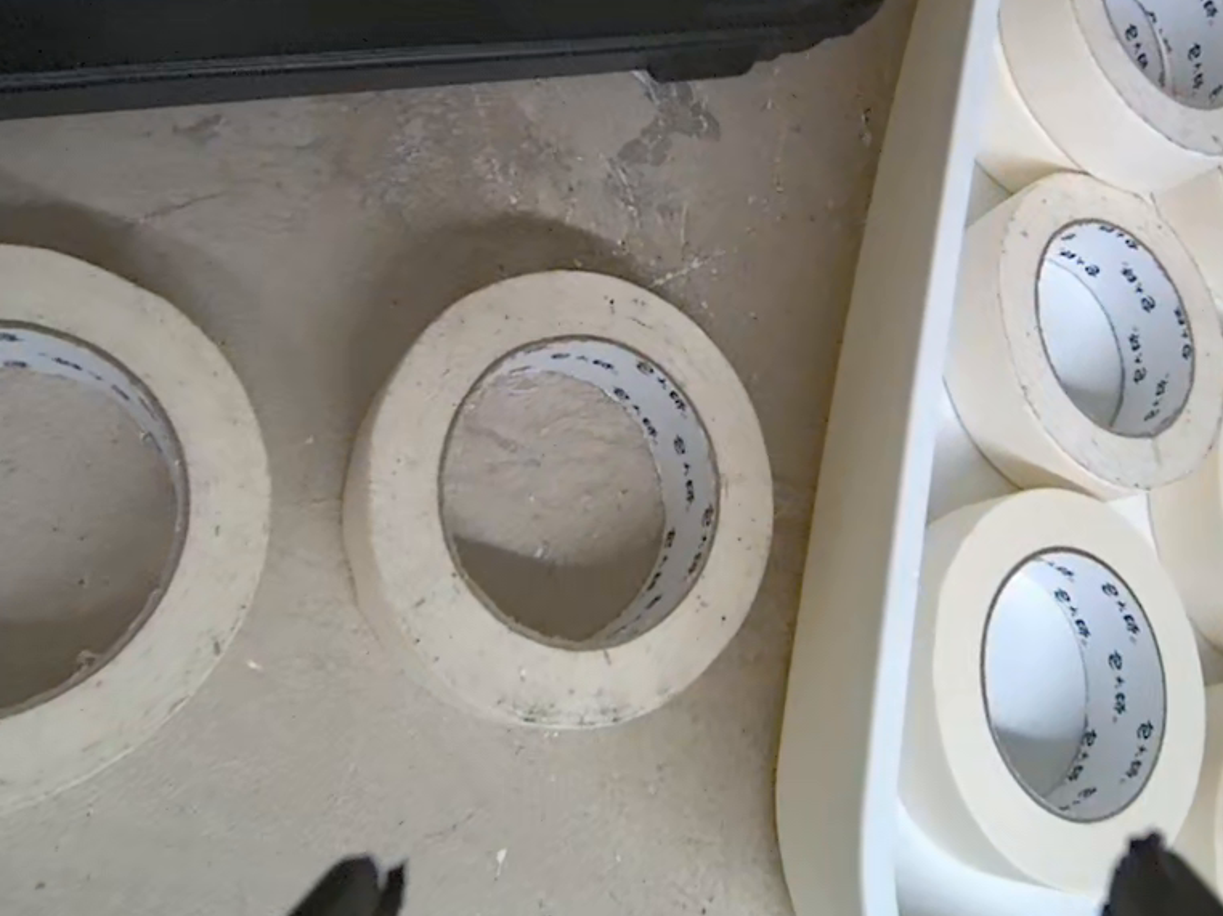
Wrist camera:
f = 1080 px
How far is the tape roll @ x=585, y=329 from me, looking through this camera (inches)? The depth is 12.1 in.
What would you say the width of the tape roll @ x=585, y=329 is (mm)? Somewhere near 117 mm.
